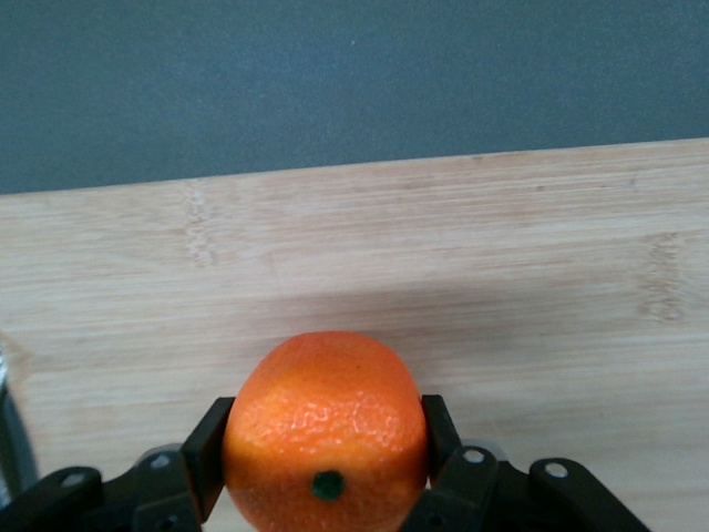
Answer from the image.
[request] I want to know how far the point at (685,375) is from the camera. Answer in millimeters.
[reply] 176 millimeters.
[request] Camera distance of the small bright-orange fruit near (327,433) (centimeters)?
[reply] 12 centimeters.
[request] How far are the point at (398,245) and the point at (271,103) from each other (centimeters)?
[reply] 8 centimeters.
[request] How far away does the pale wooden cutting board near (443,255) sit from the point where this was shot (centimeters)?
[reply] 17 centimeters.
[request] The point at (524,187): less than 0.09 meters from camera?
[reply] No.
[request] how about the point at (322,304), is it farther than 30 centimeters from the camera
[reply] No.
